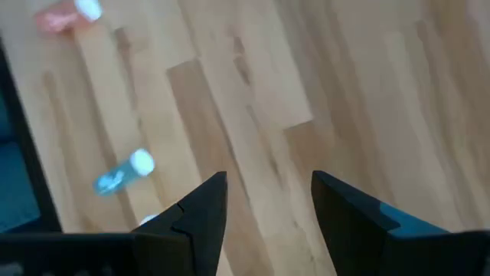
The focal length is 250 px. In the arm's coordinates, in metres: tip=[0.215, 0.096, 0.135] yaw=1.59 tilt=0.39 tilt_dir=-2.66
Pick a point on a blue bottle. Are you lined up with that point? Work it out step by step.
Blue bottle: pixel (122, 175)
Spot straight below the gripper: (286, 155)
Gap right in the picture ≈ -0.179 m
Gap up in the picture ≈ -0.026 m
Picture right, in the arm's axes = (cos(yaw), sin(yaw)) = (cos(1.59), sin(1.59)) = (-0.019, 1.000)
Picture up, in the arm's axes = (-sin(yaw), cos(yaw)) = (-1.000, -0.019)
Move = gap right * picture right + gap up * picture up = -0.179 * (-0.019, 1.000) + (-0.026) * (-1.000, -0.019) = (0.029, -0.179) m
New position = tip + move = (0.215, 0.096) + (0.029, -0.179) = (0.244, -0.083) m
Length of the move = sqrt(0.029^2 + (-0.179)^2) = 0.181 m
Lined up (within 0.02 m)? 0.181 >= 0.02, so no
